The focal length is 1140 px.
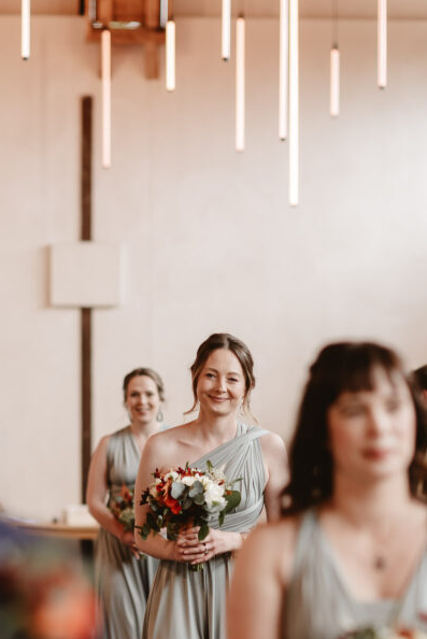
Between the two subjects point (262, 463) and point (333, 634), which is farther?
point (262, 463)

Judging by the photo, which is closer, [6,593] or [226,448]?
[6,593]

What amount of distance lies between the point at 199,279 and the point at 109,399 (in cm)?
139

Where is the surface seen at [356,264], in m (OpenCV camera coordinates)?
(1.33, -0.51, 10.61)

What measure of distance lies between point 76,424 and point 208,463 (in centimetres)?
594

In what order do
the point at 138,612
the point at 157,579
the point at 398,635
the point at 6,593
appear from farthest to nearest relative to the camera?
1. the point at 138,612
2. the point at 157,579
3. the point at 398,635
4. the point at 6,593

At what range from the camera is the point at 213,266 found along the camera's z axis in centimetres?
1055

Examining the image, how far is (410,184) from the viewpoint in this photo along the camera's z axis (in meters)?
10.7

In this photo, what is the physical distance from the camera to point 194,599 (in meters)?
4.36

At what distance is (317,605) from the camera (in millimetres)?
2111

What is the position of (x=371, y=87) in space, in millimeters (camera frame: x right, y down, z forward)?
(1481, -2167, 10789)

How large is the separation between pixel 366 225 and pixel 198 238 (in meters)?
1.57

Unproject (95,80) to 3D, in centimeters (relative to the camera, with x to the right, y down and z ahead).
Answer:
(-109, -220, 1061)

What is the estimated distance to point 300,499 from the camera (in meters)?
2.33

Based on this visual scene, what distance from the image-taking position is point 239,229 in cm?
1058

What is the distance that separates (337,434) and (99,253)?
8413 millimetres

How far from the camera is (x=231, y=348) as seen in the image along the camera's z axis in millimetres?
4586

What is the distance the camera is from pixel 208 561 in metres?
4.40

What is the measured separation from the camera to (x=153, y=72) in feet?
34.5

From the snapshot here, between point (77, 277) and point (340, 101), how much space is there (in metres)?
2.93

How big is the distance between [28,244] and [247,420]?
589cm

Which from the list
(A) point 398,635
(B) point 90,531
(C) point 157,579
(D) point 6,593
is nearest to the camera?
(D) point 6,593

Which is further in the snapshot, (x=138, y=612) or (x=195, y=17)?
(x=195, y=17)
